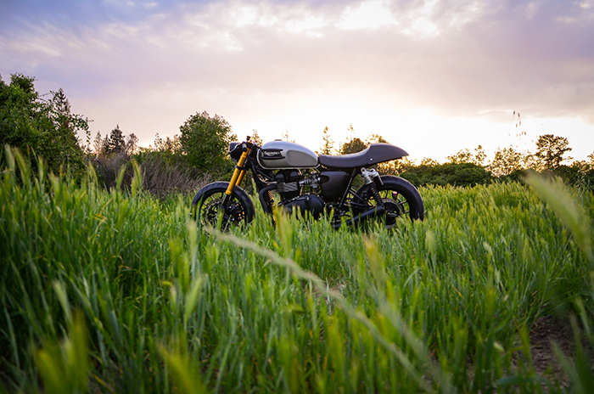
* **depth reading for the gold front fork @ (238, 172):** 3.57 meters
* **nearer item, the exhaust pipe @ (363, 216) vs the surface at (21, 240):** the surface at (21, 240)
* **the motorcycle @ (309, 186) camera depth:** 3.57 meters
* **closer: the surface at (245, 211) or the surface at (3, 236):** the surface at (3, 236)
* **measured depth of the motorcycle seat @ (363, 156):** 3.42 meters
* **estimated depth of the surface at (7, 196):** 1.49 meters
